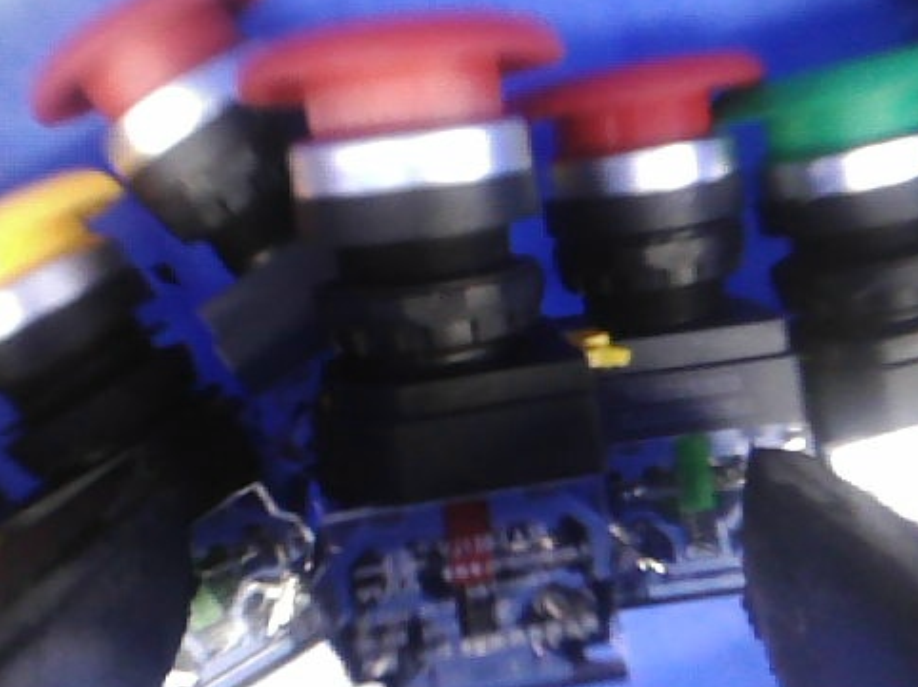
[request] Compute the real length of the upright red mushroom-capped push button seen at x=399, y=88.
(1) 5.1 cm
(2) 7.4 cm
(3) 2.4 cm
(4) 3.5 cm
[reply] 4
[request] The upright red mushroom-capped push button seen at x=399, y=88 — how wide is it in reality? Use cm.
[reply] 1.1 cm
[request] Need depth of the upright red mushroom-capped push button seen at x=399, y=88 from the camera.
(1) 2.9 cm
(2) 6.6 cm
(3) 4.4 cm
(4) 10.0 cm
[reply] 4
